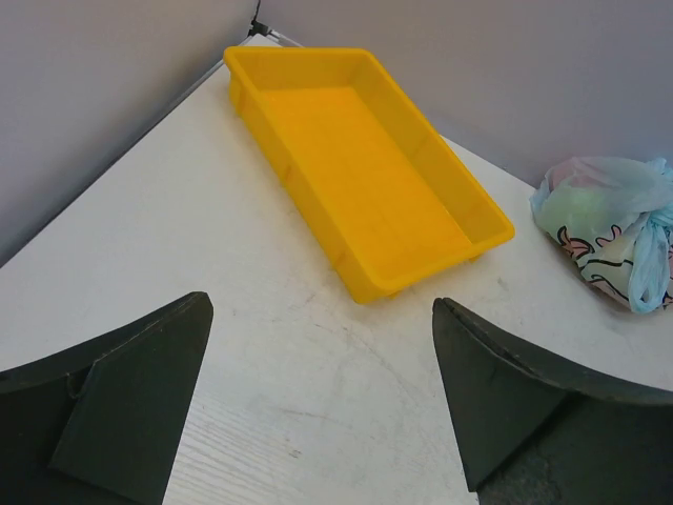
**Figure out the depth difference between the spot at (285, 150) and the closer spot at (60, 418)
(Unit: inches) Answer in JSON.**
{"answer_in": 14.8}

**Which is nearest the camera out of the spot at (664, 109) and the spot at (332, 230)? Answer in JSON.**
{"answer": "spot at (332, 230)"}

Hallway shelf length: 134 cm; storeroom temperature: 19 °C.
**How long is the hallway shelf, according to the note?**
The hallway shelf is 134 cm long.

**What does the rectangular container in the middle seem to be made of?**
It seems to be made of plastic.

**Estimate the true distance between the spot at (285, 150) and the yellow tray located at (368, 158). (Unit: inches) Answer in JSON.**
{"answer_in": 6.9}

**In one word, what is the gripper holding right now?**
Nothing

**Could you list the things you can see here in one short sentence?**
I can see a yellow tray, a tied translucent bag with something patterned inside, a white surface, grey walls and two dark gripper fingers.

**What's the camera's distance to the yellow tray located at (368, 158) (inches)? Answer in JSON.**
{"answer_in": 23.0}

